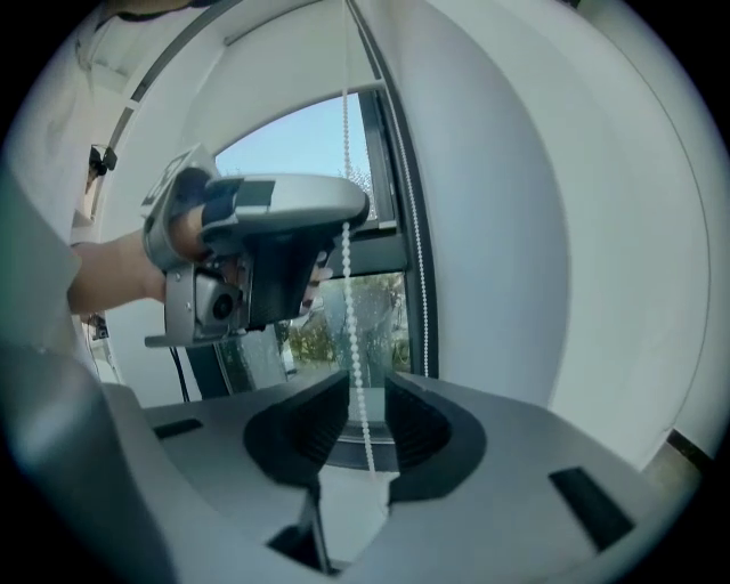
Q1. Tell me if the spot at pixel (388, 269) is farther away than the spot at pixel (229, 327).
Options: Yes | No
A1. Yes

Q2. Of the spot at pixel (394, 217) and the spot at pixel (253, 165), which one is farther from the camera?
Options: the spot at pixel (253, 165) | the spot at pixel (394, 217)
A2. the spot at pixel (253, 165)

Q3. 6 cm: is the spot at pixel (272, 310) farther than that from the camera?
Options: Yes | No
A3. Yes

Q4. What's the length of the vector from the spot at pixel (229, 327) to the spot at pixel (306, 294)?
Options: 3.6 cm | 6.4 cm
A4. 6.4 cm

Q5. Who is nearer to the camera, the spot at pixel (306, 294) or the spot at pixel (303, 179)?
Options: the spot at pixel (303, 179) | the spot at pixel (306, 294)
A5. the spot at pixel (303, 179)

